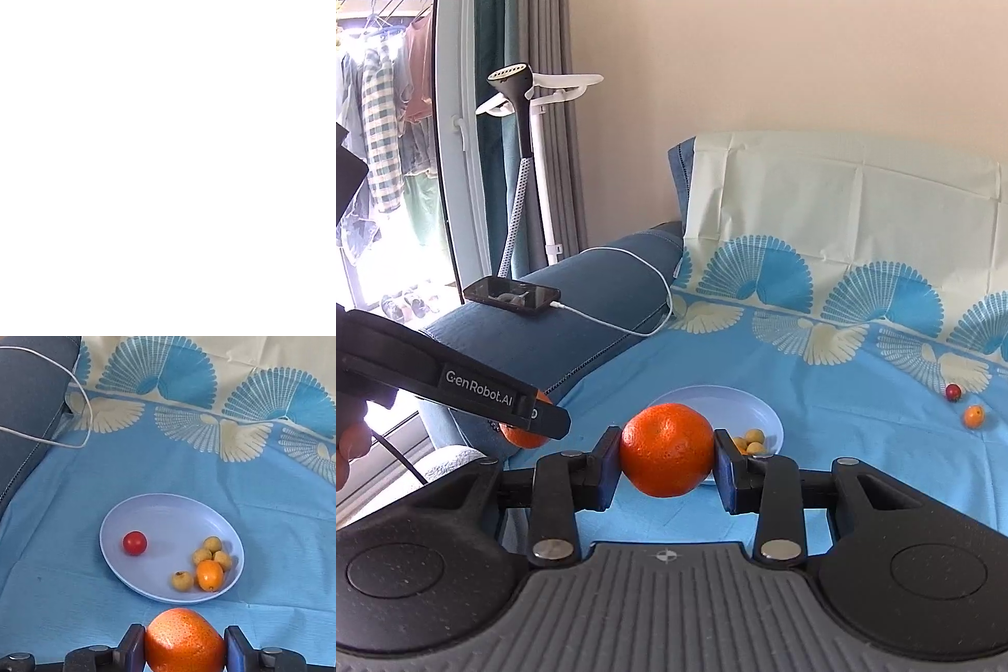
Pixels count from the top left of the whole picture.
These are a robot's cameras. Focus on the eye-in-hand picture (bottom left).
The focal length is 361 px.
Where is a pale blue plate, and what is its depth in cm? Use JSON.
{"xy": [159, 523], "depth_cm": 50.6}
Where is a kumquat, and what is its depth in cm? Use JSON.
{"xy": [210, 574], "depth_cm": 43.7}
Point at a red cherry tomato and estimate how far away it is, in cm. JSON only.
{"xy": [134, 542], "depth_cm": 45.0}
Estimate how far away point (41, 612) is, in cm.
37.8
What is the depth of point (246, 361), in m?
0.687
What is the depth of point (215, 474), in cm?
62.3
